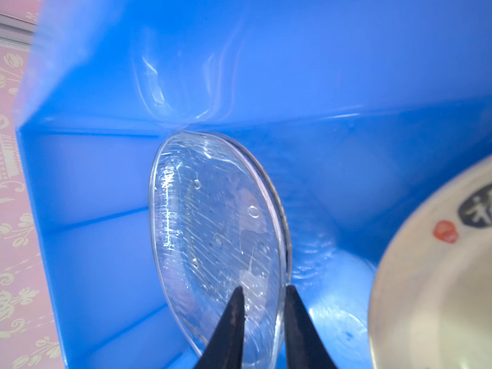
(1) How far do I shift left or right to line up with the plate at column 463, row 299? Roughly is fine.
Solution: 7 centimetres right.
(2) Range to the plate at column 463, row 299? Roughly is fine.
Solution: 7 centimetres.
